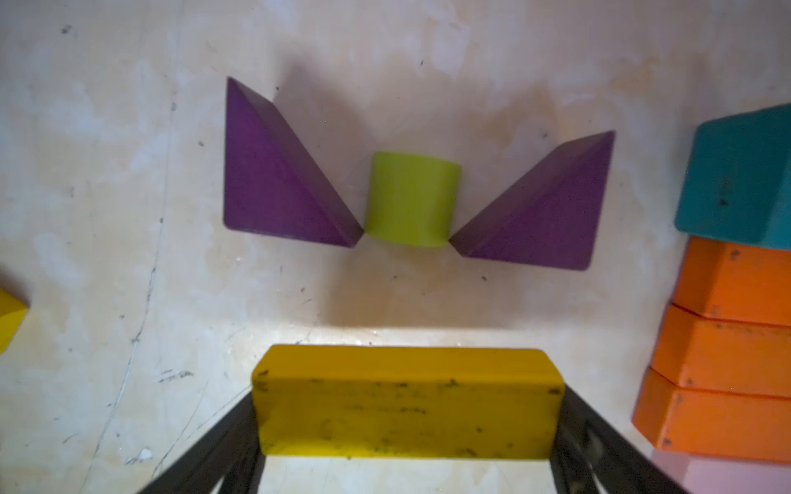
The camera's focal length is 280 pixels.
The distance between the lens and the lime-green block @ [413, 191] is 10.1 centimeters.
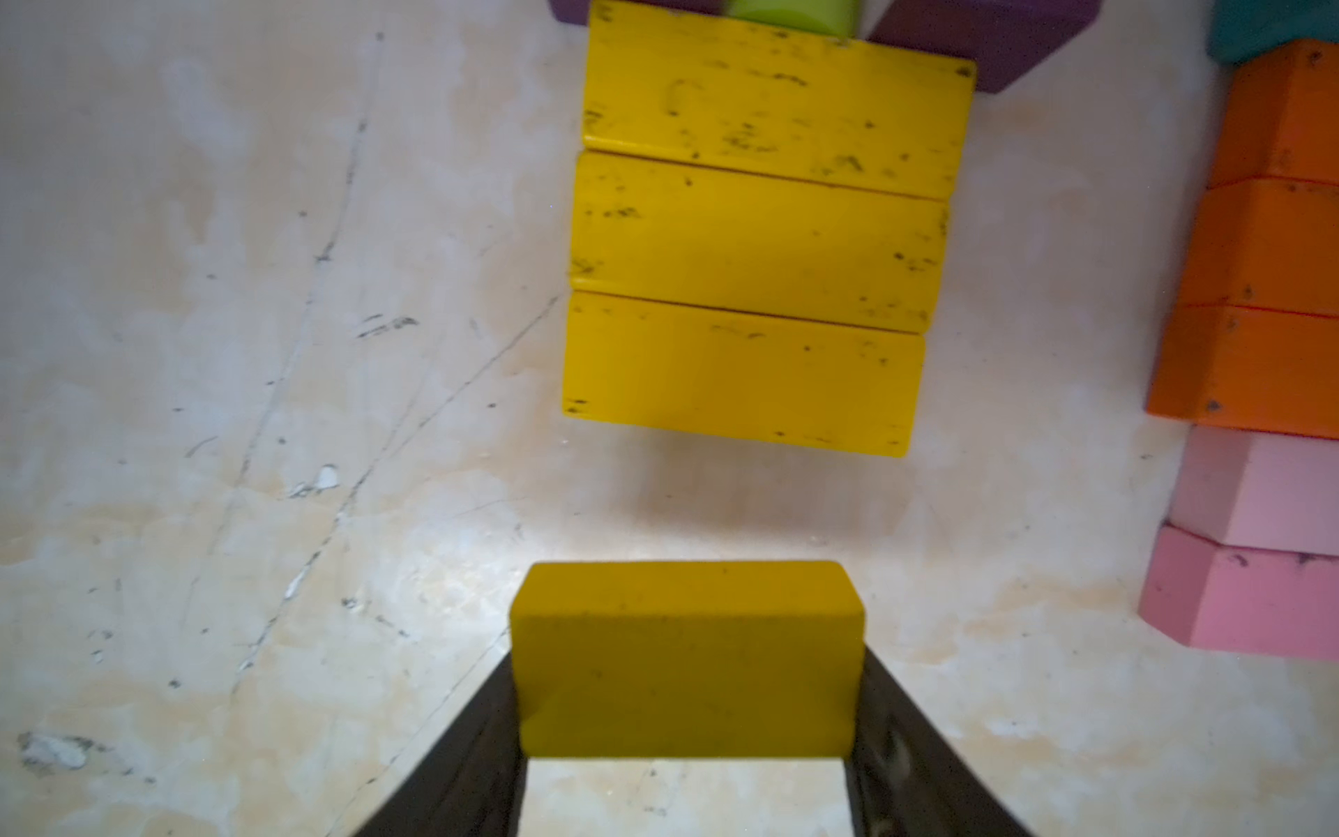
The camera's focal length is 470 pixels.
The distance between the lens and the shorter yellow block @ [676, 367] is 12.2 centimeters.
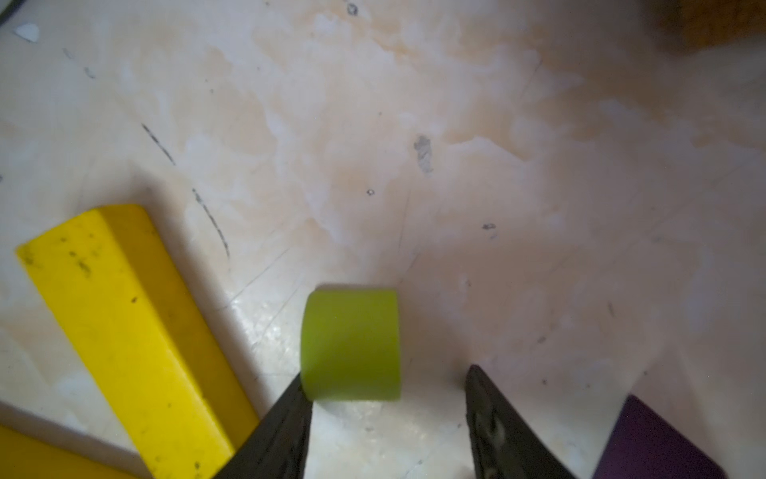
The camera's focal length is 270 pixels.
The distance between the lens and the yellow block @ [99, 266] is 7.9 centimeters.
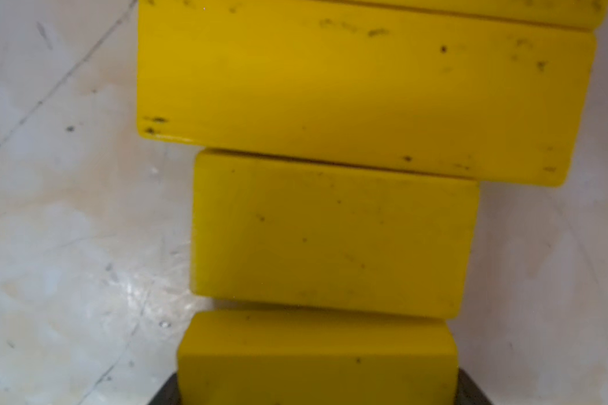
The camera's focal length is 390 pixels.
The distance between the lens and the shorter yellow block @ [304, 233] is 8.6 centimeters.
